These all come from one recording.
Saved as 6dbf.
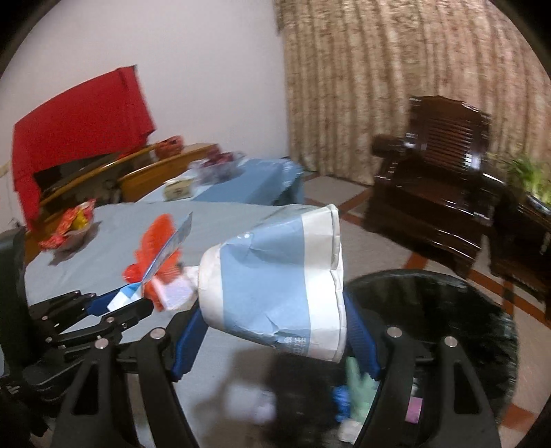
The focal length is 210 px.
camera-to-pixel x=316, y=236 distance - 10.1 centimeters
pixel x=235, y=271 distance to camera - 10.2 centimeters
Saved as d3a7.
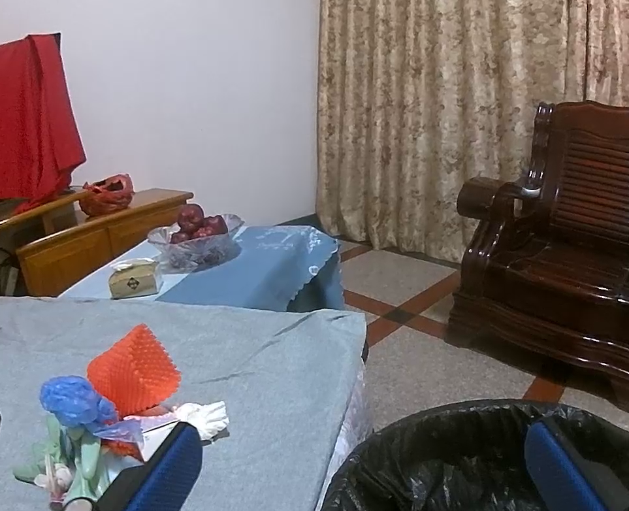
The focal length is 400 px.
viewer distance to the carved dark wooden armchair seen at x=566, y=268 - 123.0 centimeters
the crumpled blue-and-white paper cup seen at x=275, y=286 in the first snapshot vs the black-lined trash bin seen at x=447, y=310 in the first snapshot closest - The crumpled blue-and-white paper cup
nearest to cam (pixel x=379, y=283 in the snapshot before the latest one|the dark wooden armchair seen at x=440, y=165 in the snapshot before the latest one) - Pixel x=379, y=283 in the snapshot before the latest one
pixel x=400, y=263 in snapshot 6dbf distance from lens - 103.9 centimeters
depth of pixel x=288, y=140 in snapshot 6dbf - 255.5 centimeters
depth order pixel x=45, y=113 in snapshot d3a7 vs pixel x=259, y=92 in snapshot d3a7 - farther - Pixel x=259, y=92 in snapshot d3a7
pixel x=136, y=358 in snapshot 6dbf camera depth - 6.1 centimeters
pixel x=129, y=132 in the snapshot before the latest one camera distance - 104.7 centimeters
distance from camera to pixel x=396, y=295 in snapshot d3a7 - 192.4 centimeters
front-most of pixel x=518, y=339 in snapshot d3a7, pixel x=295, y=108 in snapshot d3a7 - Pixel x=518, y=339 in snapshot d3a7
